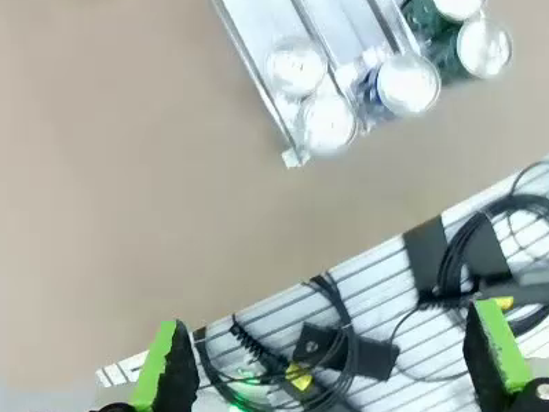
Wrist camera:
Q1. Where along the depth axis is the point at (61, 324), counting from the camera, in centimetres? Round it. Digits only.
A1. 57

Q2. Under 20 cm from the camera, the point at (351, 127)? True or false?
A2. false

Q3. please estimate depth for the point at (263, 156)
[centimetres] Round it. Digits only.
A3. 53

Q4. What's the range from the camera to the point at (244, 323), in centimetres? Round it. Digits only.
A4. 72

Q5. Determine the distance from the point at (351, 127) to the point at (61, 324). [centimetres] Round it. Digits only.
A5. 43

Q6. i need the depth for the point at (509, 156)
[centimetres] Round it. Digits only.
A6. 52

